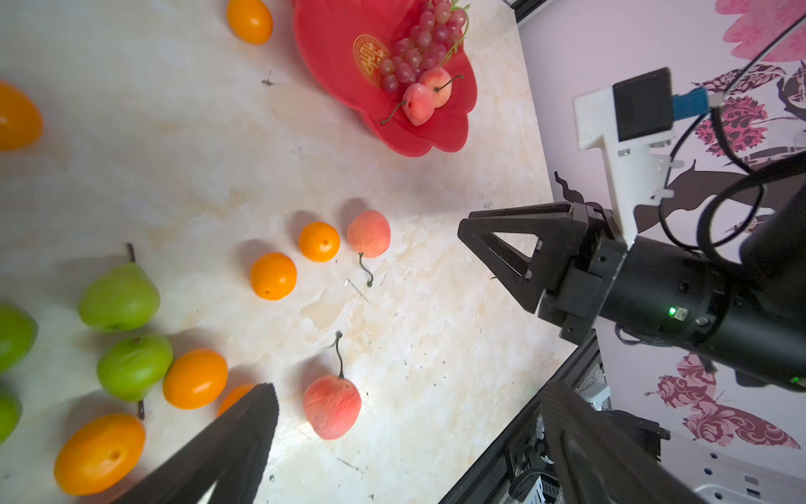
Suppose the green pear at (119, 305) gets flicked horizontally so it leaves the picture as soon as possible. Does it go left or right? Left.
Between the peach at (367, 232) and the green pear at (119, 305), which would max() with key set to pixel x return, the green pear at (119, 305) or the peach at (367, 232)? The peach.
